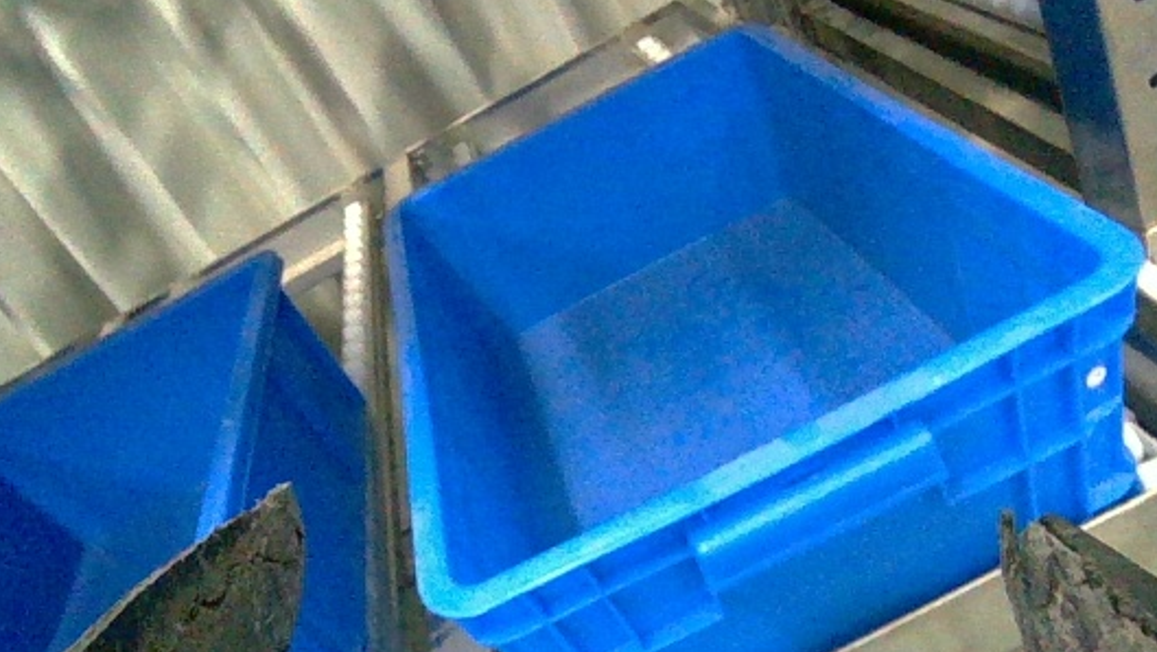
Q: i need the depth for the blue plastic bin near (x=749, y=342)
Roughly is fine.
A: around 66 cm
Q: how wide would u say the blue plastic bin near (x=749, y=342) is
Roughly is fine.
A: around 33 cm
